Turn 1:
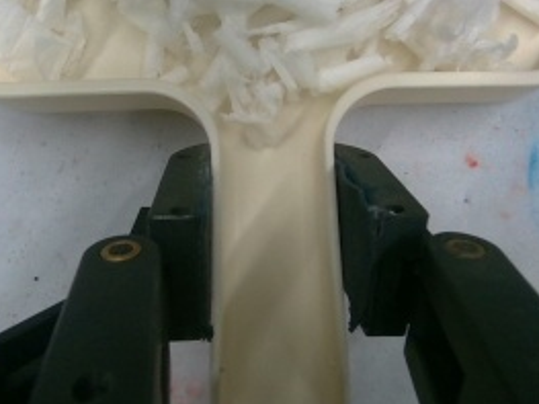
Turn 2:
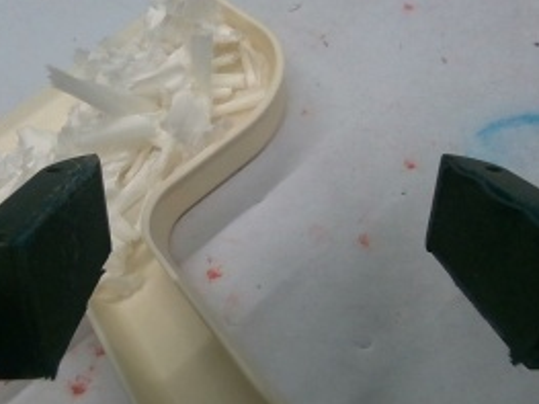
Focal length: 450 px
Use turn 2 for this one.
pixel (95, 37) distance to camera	8 inches
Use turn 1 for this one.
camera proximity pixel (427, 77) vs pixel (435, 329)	pixel (435, 329)
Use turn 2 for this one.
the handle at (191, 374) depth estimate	5 inches
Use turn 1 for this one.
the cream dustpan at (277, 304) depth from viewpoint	4 inches
